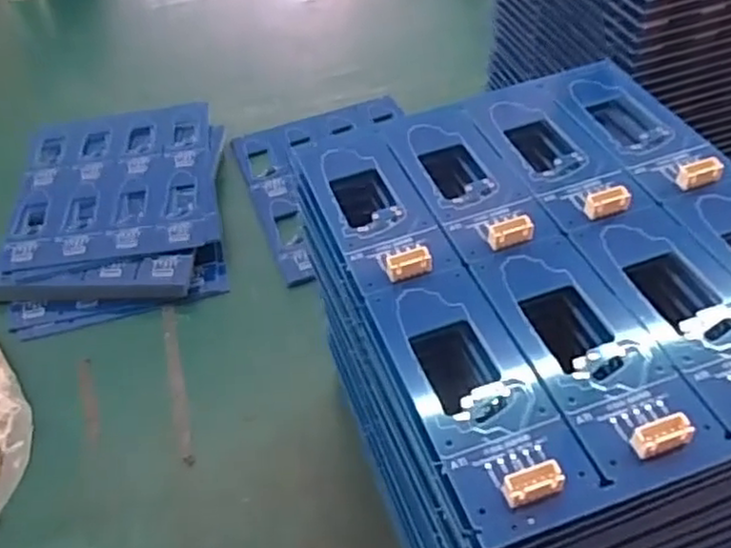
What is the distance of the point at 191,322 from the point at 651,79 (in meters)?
0.360

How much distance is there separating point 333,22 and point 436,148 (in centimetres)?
50.7

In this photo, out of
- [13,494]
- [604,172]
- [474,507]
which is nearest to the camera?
[474,507]

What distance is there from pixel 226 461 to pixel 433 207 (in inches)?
9.45

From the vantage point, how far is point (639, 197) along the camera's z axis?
27.7 centimetres

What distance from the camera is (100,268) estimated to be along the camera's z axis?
1.693ft

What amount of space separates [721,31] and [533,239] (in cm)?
29.3

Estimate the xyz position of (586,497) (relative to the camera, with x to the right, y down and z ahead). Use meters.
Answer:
(0.061, 0.062, 0.199)

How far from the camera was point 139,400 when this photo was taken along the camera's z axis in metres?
0.471

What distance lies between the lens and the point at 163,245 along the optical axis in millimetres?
526

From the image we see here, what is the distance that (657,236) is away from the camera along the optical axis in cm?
26.3

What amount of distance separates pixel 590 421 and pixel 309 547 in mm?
251

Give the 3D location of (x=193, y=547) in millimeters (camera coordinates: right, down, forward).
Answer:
(-101, 159, 403)

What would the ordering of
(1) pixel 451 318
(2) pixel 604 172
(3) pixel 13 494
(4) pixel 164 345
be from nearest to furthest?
(1) pixel 451 318 → (2) pixel 604 172 → (3) pixel 13 494 → (4) pixel 164 345

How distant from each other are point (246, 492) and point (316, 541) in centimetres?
5.1

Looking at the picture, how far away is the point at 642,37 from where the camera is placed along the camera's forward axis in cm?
43.6

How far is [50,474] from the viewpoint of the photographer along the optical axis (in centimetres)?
43.7

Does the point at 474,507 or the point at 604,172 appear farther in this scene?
the point at 604,172

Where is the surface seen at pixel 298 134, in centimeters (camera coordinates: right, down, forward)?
(-6.3, -13.1, 63.9)

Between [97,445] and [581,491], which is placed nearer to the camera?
[581,491]

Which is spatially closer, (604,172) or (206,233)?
(604,172)

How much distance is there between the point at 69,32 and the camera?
2.879ft

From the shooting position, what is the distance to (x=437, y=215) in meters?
0.276
